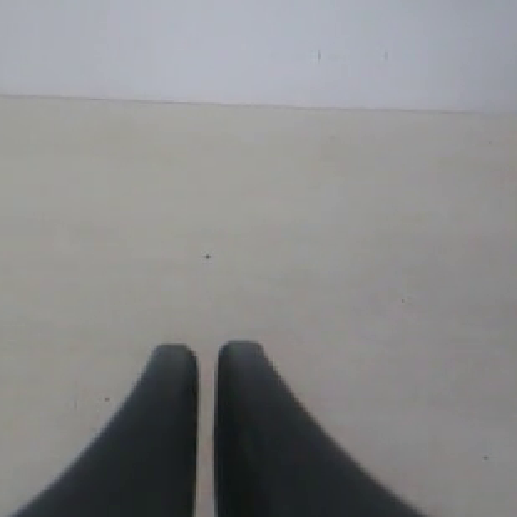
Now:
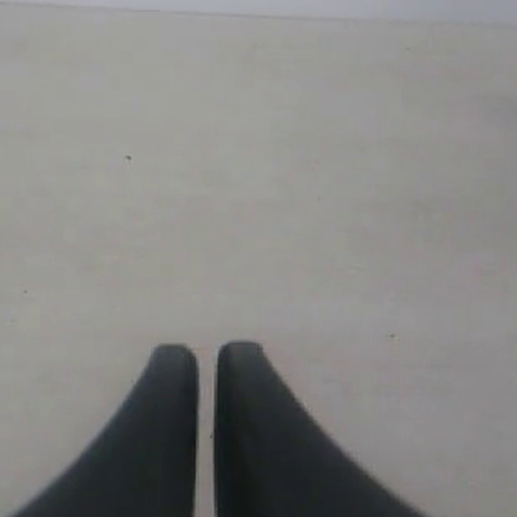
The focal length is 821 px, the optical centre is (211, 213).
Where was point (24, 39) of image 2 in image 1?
[108, 130]
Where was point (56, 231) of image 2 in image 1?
[135, 328]
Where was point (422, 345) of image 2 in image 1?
[511, 464]
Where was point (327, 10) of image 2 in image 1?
[406, 101]
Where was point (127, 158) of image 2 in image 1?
[206, 252]
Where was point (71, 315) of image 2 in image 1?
hidden
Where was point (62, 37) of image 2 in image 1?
[145, 128]
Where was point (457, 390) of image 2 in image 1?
out of view
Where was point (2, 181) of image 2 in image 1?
[85, 275]
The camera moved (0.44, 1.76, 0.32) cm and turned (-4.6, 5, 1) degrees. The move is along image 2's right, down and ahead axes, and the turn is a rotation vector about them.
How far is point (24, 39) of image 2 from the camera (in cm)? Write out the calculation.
In image 1: (108, 130)
Lens distortion: small
With the camera's turn undone = (108, 130) rotated by (4.6, -5, -1) degrees = (31, 63)
Disparity in y = 63 - 39 = 24 px
Pixels from centre = 63 - 213 = -150 px
Depth = (focal length * move down - pixels from centre * move ahead) / disparity = (821 * 1.76 - (-150) * 0.32) / 24 = (1444.96 - (-48)) / 24 = 1492.96 / 24 = 62.2 cm
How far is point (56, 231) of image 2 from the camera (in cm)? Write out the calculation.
In image 1: (135, 328)
Lens distortion: small
With the camera's turn undone = (135, 328) rotated by (4.6, -5, -1) degrees = (64, 264)
Disparity in y = 264 - 231 = 33 px
Pixels from centre = 264 - 213 = 51 px
Depth = (focal length * move down - pixels from centre * move ahead) / disparity = (821 * 1.76 - 51 * 0.32) / 33 = (1444.96 - 16.32) / 33 = 1428.64 / 33 = 43.3 cm
